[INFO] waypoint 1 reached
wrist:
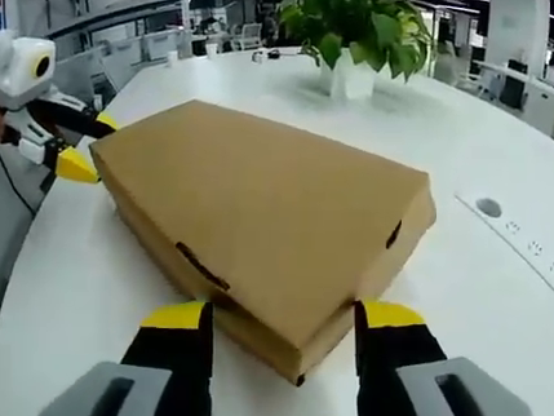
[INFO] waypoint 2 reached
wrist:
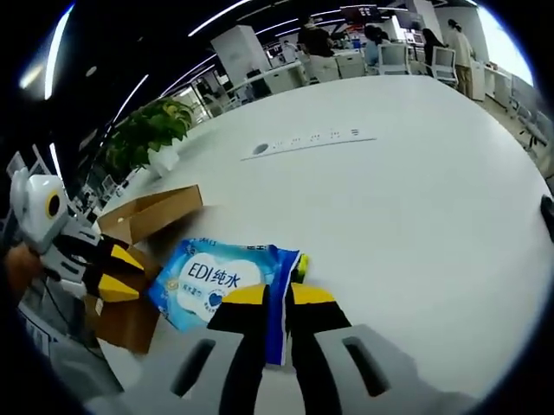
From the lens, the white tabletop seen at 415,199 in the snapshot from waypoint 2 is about 176 mm away.
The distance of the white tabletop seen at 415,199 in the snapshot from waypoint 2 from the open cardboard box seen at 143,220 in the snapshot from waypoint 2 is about 348 mm.
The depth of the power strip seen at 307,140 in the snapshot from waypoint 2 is 356 mm.
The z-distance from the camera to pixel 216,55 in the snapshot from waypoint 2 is 4007 mm.
